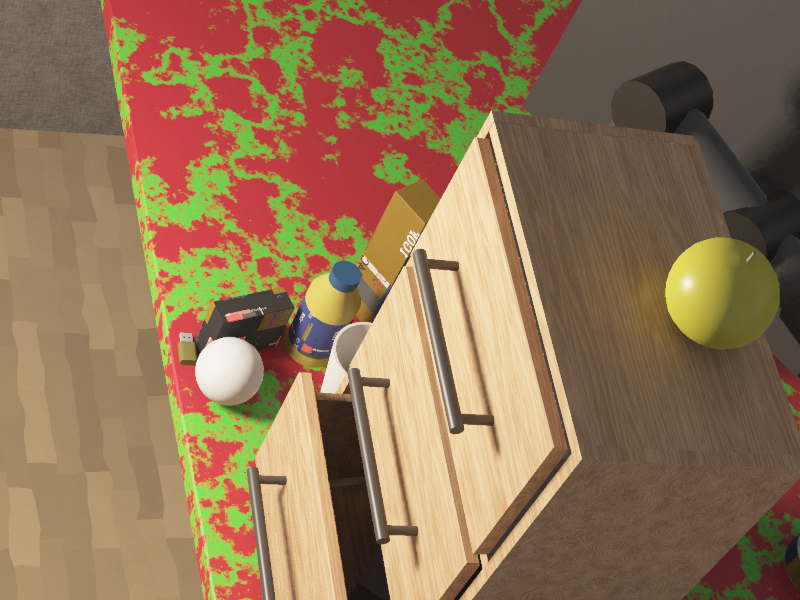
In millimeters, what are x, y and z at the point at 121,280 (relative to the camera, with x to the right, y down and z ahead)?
(-482, -34, 2944)

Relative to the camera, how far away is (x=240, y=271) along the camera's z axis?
1.79 metres

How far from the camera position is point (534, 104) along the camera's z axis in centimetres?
190.6

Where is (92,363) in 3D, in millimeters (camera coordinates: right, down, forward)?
(-509, 105, 2819)

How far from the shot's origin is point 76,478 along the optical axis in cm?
267.7

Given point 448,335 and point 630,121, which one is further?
point 630,121

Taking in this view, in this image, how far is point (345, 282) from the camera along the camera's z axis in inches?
65.41

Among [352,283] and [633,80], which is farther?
[352,283]

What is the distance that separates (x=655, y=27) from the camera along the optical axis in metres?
1.75

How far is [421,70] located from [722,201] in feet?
2.10

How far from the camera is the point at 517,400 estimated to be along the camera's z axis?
1202mm

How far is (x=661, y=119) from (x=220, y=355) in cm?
47.4

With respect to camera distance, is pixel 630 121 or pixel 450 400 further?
pixel 630 121

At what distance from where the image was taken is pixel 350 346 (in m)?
1.71

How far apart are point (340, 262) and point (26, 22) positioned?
1.39 meters

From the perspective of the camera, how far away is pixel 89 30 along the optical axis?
291.2 cm

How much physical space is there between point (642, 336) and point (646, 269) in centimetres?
6.6
